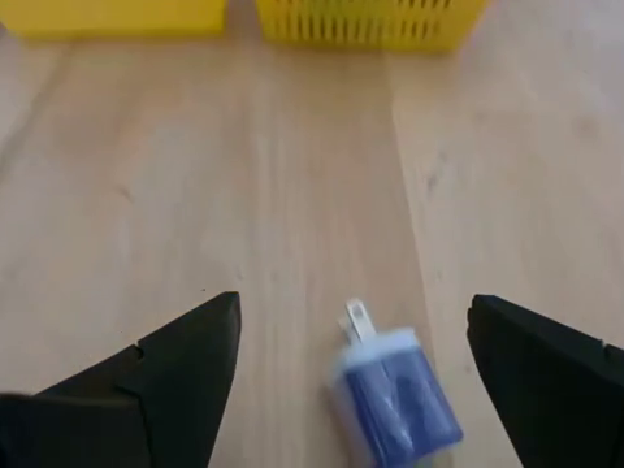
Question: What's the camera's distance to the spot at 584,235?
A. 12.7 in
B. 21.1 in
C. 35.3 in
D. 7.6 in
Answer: D.

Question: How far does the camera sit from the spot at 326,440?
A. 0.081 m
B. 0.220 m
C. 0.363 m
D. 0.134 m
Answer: D.

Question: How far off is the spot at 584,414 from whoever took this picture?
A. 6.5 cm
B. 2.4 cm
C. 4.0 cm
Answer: A.

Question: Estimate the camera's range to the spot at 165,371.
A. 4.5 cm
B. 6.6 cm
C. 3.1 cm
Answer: B.

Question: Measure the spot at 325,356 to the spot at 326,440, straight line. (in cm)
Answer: 2.7 cm

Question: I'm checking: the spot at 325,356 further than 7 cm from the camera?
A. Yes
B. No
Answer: A.

